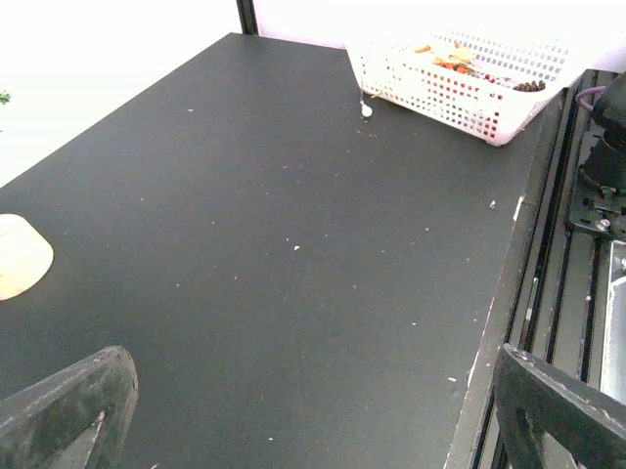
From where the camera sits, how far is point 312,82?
2.353 ft

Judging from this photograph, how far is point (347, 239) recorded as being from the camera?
1.525ft

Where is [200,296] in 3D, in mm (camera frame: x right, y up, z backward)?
(-127, -66, -428)

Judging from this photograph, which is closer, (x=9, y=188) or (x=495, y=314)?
(x=495, y=314)

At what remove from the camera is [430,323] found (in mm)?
387

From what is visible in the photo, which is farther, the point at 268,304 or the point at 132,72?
the point at 132,72

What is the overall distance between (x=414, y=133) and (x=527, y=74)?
0.885ft

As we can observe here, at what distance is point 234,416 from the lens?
1.124 ft

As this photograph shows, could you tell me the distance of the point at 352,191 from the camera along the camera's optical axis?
0.52 m

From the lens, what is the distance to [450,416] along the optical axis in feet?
1.08

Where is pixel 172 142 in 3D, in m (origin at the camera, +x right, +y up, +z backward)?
(-0.232, 0.156, -0.626)

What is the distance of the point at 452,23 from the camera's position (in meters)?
0.71

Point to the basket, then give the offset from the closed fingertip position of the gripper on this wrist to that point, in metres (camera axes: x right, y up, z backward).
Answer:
(460, 87), offset (0.209, 0.248, -0.451)

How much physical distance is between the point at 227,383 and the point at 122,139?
47.9cm

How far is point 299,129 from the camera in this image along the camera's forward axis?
0.62 m

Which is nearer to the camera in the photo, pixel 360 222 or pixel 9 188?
pixel 360 222

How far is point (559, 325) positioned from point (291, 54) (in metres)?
0.70

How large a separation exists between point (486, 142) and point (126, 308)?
530 millimetres
